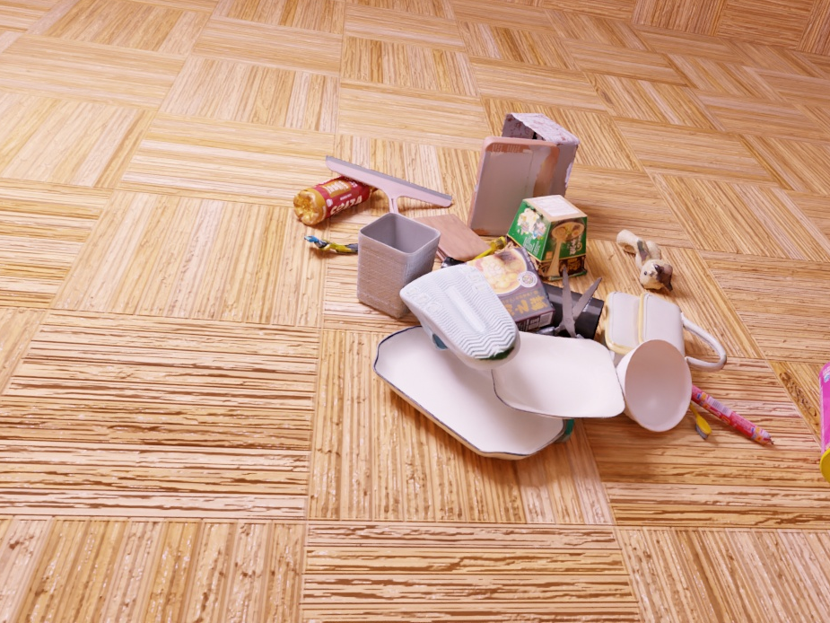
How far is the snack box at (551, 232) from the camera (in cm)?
135.3
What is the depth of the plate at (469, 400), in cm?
102.8
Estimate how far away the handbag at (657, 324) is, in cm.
118.2
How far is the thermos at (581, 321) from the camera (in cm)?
120.2
